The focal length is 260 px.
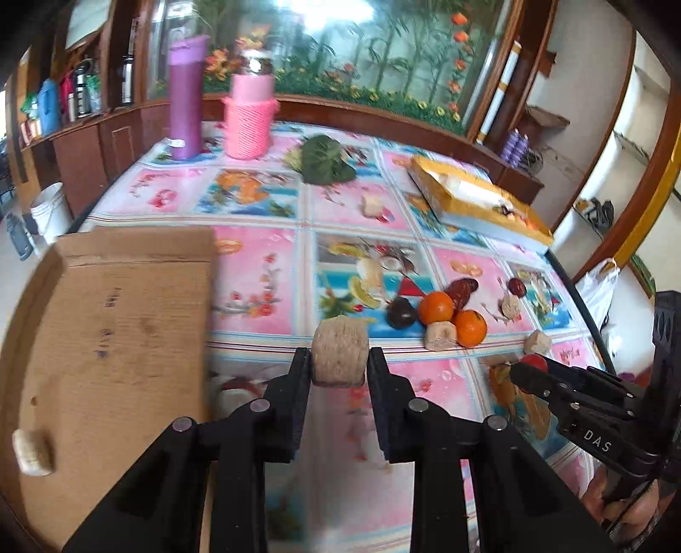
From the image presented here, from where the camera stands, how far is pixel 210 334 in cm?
17.9

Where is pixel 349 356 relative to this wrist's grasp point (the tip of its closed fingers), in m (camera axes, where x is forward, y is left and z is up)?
(-0.020, -0.005, 0.004)

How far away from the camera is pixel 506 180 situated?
121.6 centimetres

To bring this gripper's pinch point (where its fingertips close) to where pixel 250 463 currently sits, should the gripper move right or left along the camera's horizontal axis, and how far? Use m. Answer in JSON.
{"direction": "left", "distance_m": 0.023}

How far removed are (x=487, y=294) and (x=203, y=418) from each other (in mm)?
315

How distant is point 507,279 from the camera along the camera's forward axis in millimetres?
318

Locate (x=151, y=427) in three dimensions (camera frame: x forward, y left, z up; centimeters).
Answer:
(11.7, 12.0, -9.1)

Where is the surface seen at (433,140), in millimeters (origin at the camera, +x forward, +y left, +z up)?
(1177, -500, 778)

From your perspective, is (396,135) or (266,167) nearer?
(266,167)

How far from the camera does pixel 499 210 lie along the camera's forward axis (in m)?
0.446

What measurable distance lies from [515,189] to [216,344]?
172.4 cm

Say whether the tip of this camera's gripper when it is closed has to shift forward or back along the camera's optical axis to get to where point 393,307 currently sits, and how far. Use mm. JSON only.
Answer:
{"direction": "forward", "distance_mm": 86}

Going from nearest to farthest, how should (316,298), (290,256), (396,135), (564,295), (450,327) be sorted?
(450,327) → (316,298) → (290,256) → (564,295) → (396,135)

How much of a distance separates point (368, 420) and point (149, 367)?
0.160 meters

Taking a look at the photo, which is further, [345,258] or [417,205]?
[417,205]

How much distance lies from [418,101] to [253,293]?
4.653ft

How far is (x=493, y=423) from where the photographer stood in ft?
0.210

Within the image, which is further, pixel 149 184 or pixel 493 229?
pixel 493 229

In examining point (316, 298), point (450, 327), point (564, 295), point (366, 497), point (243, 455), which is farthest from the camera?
point (564, 295)

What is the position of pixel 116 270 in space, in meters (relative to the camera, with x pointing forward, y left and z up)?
(0.184, 0.214, 0.015)

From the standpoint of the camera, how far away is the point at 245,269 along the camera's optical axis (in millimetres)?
228

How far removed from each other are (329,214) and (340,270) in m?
0.095

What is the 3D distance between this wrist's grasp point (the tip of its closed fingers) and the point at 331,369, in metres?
0.022

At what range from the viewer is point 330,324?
12.0 cm

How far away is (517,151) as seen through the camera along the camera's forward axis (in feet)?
3.654

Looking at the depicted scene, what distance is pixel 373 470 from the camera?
139 millimetres

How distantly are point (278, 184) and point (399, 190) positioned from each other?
19.9cm
